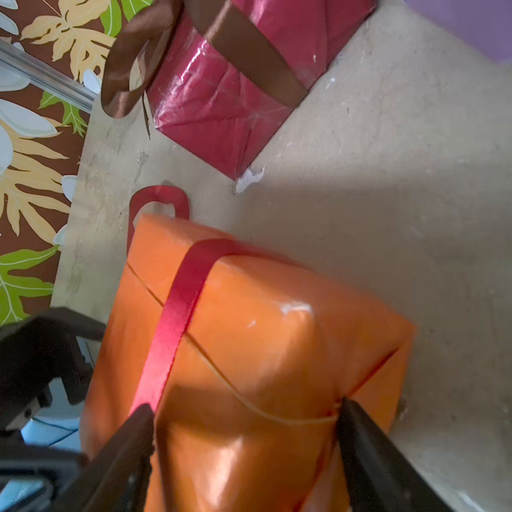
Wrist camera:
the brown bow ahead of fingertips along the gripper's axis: 125 millimetres
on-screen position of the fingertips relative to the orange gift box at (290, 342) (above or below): below
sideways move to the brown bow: left by 14 millimetres
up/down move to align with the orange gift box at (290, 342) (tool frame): up by 35 millimetres
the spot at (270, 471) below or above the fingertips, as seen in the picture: below
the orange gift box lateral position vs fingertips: right by 11 millimetres
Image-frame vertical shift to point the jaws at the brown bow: up
